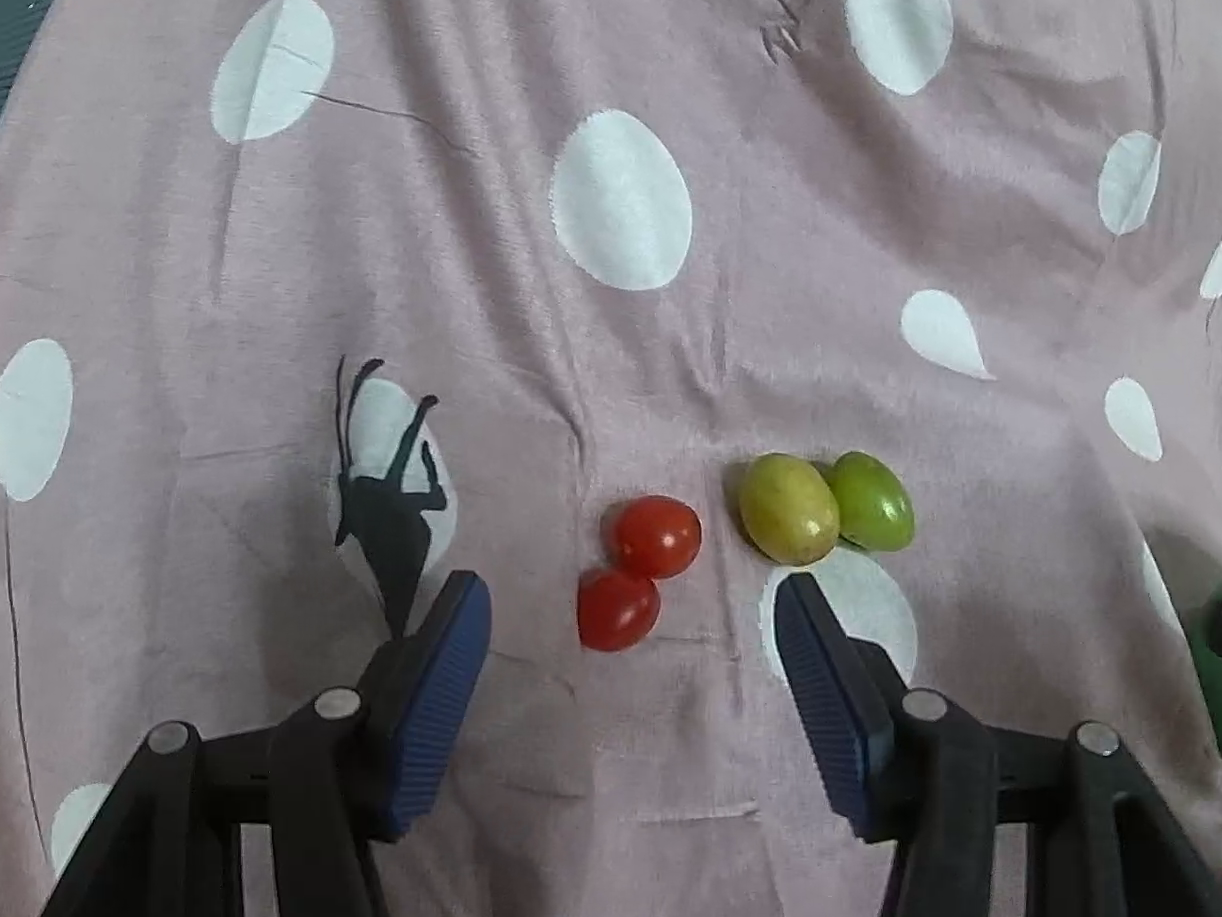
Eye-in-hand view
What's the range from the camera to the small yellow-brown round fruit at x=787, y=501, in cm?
From the viewpoint of this photo, the small yellow-brown round fruit at x=787, y=501 is 21.3cm away.
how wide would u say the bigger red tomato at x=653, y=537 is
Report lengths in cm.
The bigger red tomato at x=653, y=537 is roughly 3.0cm across.
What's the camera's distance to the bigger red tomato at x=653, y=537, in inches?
The bigger red tomato at x=653, y=537 appears at a camera distance of 7.9in.
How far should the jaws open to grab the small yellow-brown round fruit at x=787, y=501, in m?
A grasp on the small yellow-brown round fruit at x=787, y=501 requires a jaw opening of about 0.035m.
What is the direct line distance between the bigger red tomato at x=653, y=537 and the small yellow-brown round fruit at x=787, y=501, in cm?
The vector from the bigger red tomato at x=653, y=537 to the small yellow-brown round fruit at x=787, y=501 has a length of 5.0cm.
